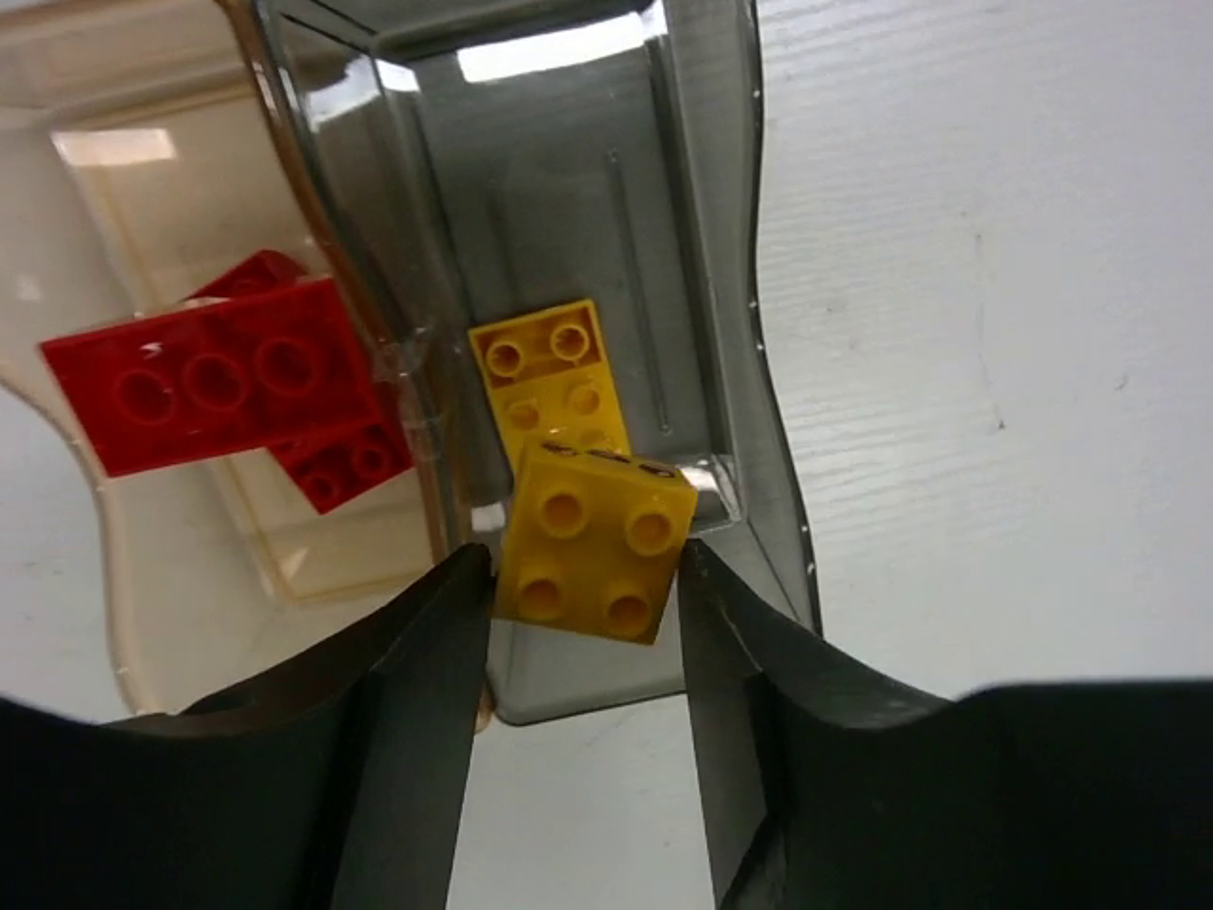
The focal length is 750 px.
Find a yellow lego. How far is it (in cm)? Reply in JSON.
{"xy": [599, 522], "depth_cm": 13.7}
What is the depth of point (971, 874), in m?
0.038
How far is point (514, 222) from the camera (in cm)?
19.3
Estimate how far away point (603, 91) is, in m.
0.183
